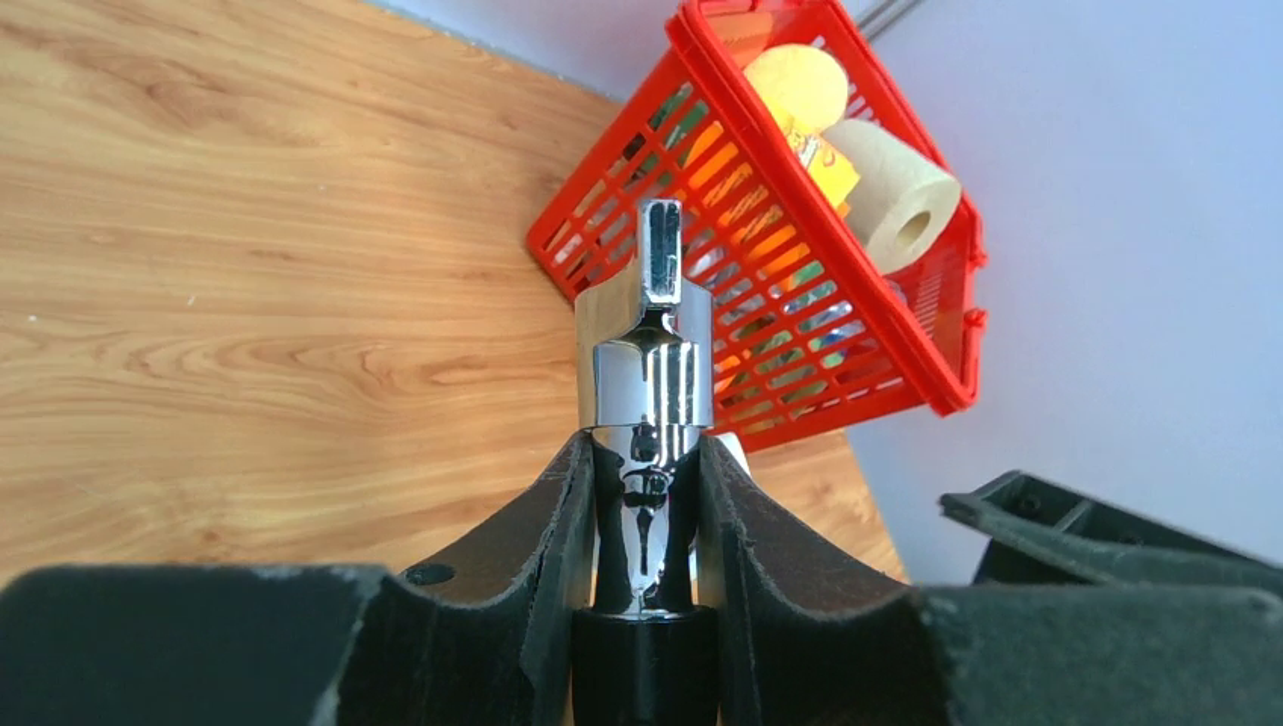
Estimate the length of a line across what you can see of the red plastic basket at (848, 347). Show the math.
True span ≈ 30.3 cm
Edge pixels: (636, 92), (977, 388)
Apparent span = sqrt((977 - 636)^2 + (388 - 92)^2) = 452 px
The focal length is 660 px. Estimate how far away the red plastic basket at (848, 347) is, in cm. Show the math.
Distance from the camera = focal length * true span / apparent span = 660 * 30.3 / 452 = 44.2 cm
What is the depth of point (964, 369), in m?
0.461
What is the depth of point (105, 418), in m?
0.298
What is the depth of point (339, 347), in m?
0.396
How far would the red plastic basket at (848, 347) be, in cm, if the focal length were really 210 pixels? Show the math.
Distance from the camera = focal length * true span / apparent span = 210 * 30.3 / 452 = 14.1 cm
